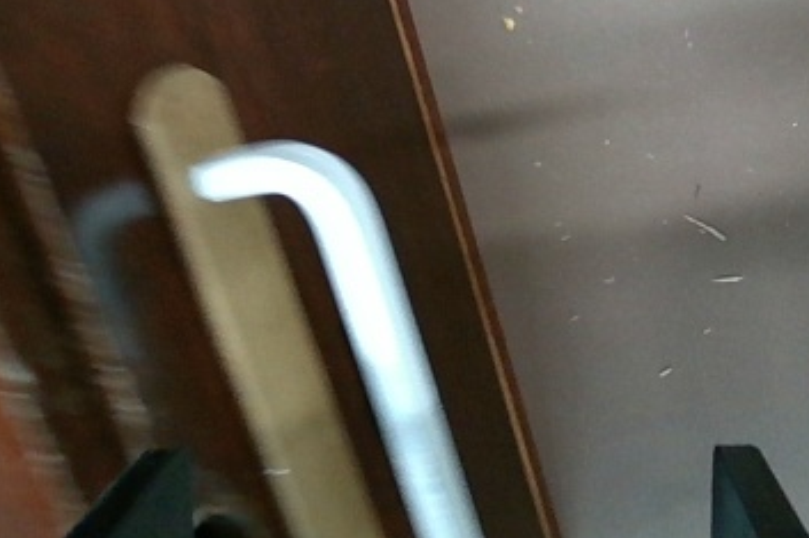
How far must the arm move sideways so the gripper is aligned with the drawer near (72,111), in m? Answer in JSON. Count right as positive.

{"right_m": -0.068}

